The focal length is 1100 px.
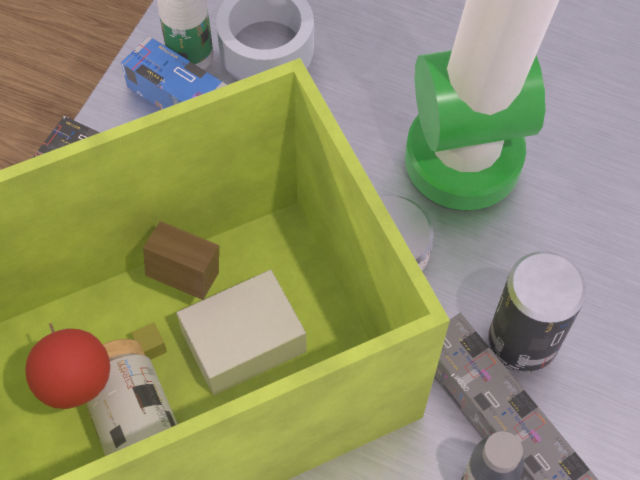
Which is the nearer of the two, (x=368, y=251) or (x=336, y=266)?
(x=368, y=251)

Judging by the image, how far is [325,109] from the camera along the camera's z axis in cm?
88.2

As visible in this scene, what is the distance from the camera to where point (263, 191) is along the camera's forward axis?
1.043 metres

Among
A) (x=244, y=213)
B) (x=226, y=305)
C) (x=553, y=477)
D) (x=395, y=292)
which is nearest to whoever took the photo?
(x=395, y=292)

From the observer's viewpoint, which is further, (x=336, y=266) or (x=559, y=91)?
(x=559, y=91)

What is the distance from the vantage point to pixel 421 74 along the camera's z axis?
1012 mm

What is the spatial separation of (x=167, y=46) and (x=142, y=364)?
0.364 meters

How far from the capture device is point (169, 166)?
0.935 meters

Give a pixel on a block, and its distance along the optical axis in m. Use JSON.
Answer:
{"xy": [150, 341], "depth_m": 0.997}

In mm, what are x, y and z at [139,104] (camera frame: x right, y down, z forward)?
(-189, -142, 1149)

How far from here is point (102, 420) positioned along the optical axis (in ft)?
3.035

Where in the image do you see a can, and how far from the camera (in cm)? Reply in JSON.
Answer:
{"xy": [536, 310], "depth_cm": 90.8}

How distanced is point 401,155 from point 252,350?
279mm

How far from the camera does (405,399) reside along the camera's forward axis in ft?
3.010

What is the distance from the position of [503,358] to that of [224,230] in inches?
11.60

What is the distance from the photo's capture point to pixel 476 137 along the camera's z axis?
994 mm

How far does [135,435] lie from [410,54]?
0.517m

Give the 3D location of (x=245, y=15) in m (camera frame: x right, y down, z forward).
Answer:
(-0.080, -0.242, 1.181)

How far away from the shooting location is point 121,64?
1123 millimetres
